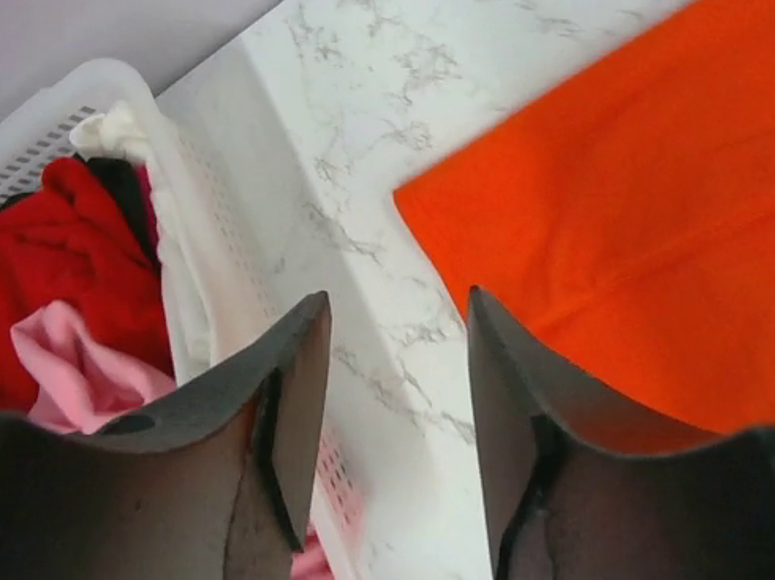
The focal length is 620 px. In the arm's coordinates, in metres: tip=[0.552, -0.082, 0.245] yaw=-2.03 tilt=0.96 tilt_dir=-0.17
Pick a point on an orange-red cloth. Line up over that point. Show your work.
Orange-red cloth: at (684, 217)
Going straight down, the gripper lands at: (548, 268)
Gap right in the image ~ 0.072 m
Gap up in the image ~ 0.028 m
Image right, in the arm's axes = (cos(yaw), sin(yaw)) = (cos(-2.03), sin(-2.03)) = (-0.443, -0.896)
Image up, in the arm's axes = (-sin(yaw), cos(yaw)) = (0.896, -0.443)
Move = gap right * image right + gap up * image up = 0.072 * (-0.443, -0.896) + 0.028 * (0.896, -0.443) = (-0.007, -0.077) m
Target = tip + move = (0.552, -0.082) + (-0.007, -0.077) = (0.545, -0.159) m
Distance to move = sqrt((-0.007)**2 + (-0.077)**2) = 0.077 m
Lined up before moving (within 0.02 m)? 0.077 >= 0.02, so no
